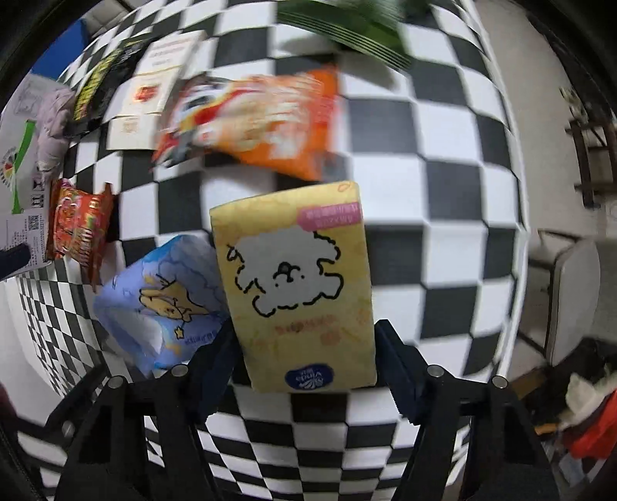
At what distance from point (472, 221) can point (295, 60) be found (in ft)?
0.485

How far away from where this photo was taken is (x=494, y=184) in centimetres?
11.2

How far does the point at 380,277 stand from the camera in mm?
129

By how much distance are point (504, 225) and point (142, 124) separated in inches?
10.39

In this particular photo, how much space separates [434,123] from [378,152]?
43mm

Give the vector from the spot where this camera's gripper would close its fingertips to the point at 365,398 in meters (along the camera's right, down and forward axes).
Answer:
(0.040, 0.065, 0.020)

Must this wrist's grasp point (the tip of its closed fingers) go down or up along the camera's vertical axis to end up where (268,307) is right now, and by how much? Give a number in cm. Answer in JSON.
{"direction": "up", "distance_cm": 2.0}

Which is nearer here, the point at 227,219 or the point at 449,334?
the point at 227,219

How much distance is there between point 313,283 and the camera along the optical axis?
0.263 ft

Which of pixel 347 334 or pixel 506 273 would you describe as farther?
pixel 506 273

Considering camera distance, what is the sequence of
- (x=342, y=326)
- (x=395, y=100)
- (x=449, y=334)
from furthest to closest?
(x=449, y=334) > (x=395, y=100) > (x=342, y=326)

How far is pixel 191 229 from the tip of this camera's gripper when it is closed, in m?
0.095

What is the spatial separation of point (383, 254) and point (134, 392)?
132mm

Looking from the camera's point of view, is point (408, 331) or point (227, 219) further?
point (408, 331)

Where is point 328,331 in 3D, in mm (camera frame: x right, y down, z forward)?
(7, 26, 83)

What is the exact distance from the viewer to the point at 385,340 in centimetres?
8.5

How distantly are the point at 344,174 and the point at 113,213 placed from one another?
177mm

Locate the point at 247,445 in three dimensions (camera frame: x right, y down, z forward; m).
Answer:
(-0.062, 0.183, 0.174)

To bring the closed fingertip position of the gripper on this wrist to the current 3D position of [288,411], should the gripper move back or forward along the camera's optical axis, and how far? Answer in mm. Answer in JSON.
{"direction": "forward", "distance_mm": 28}

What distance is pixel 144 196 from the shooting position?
13.3 centimetres

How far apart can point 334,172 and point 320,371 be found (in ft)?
0.322

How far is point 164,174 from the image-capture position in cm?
12.9

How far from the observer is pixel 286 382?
88mm

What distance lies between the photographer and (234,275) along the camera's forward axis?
8.1 centimetres

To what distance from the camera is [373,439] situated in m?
0.159

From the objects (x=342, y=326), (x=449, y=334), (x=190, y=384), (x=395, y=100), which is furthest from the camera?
(x=449, y=334)

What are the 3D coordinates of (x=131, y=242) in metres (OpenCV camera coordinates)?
(-0.135, -0.014, 0.141)
